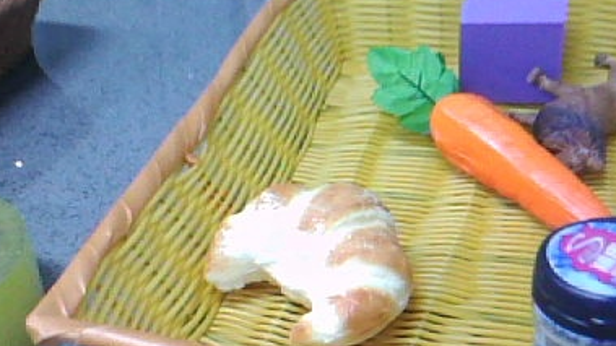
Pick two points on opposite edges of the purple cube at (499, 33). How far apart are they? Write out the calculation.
Real size ≈ 5.7 cm
Edges: (462, 31), (563, 37)
Size in the image = √((563 − 462)² + (37 − 31)²) = 101 px
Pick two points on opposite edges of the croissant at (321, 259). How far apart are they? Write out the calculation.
Real size ≈ 8.9 cm
Edges: (247, 205), (397, 315)
Size in the image = √((397 − 247)² + (315 − 205)²) = 186 px
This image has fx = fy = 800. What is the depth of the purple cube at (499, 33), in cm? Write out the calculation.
Distance = focal length × real size / size in the image = 800 × 5.7 / 101 = 45.1 cm
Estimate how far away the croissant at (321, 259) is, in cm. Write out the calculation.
Distance = focal length × real size / size in the image = 800 × 8.9 / 186 = 38.3 cm
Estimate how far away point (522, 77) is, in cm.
49.2
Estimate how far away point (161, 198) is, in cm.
38.0
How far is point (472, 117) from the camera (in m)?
0.443
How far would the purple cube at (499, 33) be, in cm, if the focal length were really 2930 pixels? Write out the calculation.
Distance = focal length × real size / size in the image = 2930 × 5.7 / 101 = 165.4 cm
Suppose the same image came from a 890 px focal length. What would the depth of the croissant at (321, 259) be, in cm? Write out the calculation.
Distance = focal length × real size / size in the image = 890 × 8.9 / 186 = 42.6 cm
